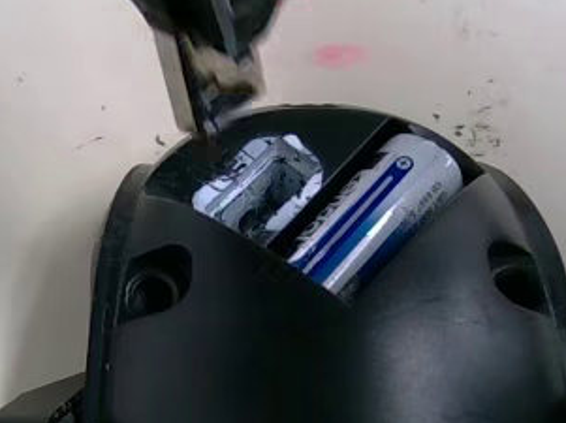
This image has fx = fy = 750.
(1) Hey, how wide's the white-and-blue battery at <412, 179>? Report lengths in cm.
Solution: About 1.0 centimeters.
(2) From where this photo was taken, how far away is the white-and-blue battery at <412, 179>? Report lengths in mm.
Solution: About 93 millimeters.
